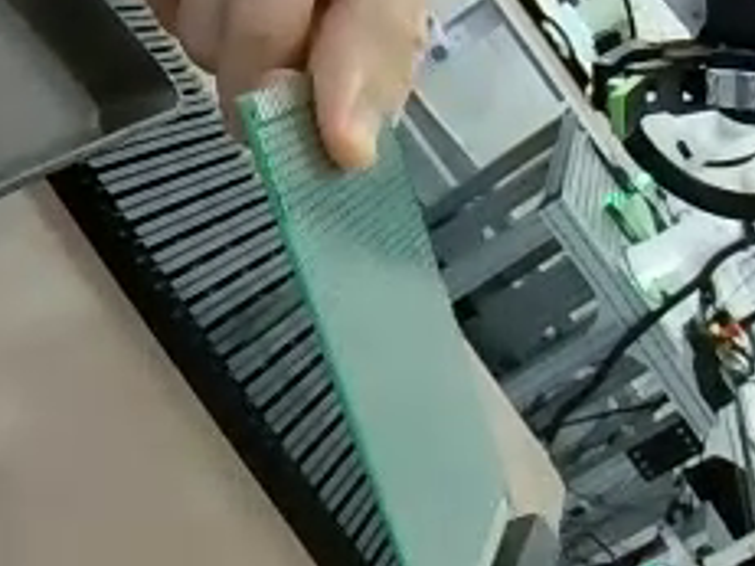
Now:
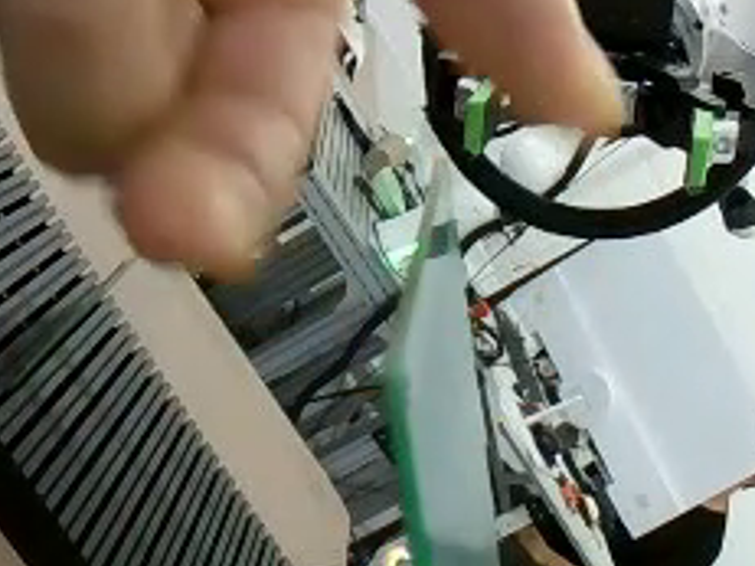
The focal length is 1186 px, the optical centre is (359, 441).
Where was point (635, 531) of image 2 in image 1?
out of view
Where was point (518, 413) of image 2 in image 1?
out of view
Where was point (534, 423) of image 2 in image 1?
out of view
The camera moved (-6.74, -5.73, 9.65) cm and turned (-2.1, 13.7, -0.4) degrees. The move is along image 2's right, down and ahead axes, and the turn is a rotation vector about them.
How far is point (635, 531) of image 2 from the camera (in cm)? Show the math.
In image 1: out of view, so can't triangulate
Estimated depth ≈ 278.0 cm
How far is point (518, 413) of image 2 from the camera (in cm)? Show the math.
In image 1: out of view, so can't triangulate
Estimated depth ≈ 304.4 cm
